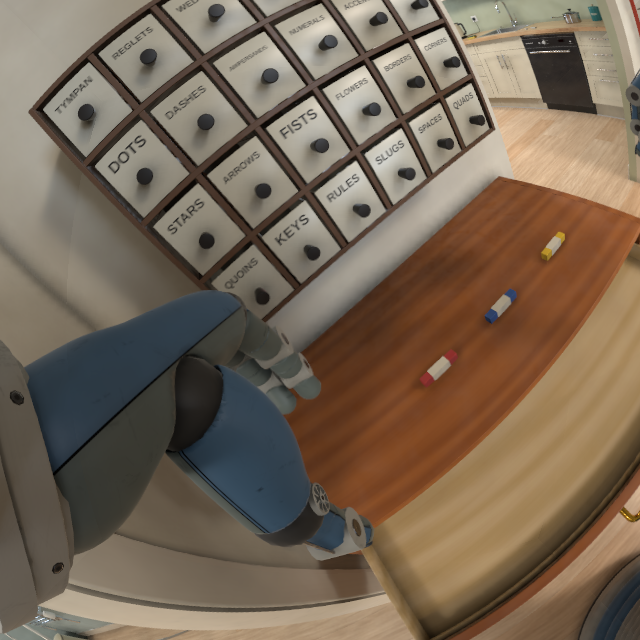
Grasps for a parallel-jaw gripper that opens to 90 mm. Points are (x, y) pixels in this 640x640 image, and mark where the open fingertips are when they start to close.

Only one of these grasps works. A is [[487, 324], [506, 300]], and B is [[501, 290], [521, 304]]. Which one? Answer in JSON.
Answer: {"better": "B", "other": "finger_hits_object"}

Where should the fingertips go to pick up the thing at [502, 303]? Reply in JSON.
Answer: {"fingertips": [[489, 301], [513, 315]]}

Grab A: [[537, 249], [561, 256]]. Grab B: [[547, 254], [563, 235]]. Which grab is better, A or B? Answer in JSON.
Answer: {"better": "A", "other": "finger_hits_object"}

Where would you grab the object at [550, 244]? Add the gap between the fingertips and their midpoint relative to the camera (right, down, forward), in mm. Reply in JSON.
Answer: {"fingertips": [[539, 243], [568, 252]], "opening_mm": 64, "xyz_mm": [428, -132, 474]}

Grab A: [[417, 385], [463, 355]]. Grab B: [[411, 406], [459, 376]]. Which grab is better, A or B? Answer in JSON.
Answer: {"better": "A", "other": "misses"}

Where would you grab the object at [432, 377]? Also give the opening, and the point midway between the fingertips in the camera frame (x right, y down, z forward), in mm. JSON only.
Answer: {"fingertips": [[432, 362], [447, 376]], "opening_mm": 39, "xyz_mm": [188, 78, 480]}

